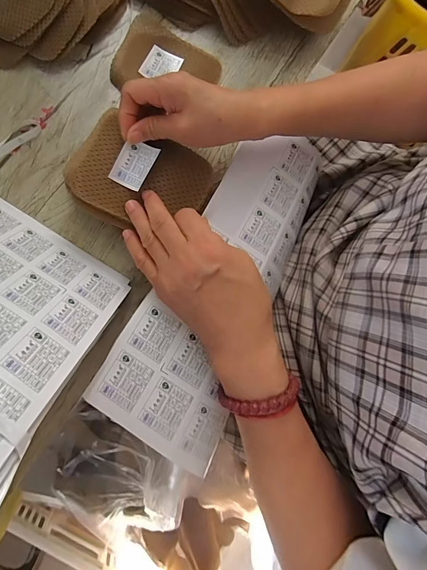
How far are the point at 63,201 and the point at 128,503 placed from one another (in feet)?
1.86

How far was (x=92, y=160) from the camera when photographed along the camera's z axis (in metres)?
0.30

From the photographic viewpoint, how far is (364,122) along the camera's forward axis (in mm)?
330

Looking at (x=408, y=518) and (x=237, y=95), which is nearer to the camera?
(x=408, y=518)

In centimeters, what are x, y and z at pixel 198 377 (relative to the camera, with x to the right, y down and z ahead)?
(-1.7, 7.4, 32.5)

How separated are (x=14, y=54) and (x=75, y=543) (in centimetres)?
84.1

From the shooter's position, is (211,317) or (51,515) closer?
(211,317)

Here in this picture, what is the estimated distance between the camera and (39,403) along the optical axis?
8.93 inches

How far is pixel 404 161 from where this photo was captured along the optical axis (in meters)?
0.42

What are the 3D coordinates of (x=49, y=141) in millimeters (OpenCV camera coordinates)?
(-183, -160, 337)

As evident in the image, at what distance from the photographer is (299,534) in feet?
0.99

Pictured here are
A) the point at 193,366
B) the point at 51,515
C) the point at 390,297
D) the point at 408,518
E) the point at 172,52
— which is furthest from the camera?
the point at 51,515

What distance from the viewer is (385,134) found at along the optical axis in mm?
351

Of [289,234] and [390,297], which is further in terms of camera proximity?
[289,234]

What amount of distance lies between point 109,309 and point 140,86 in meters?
0.20

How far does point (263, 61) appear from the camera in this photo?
0.39 meters

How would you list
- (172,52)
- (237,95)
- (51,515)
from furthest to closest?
1. (51,515)
2. (172,52)
3. (237,95)

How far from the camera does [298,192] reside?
371mm

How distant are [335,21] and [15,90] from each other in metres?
0.37

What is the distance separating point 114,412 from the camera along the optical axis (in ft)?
1.02

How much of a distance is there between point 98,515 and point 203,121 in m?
0.72

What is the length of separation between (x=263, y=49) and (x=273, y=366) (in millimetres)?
358

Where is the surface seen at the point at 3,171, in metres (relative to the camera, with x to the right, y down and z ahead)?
(-0.229, -0.122, 0.329)
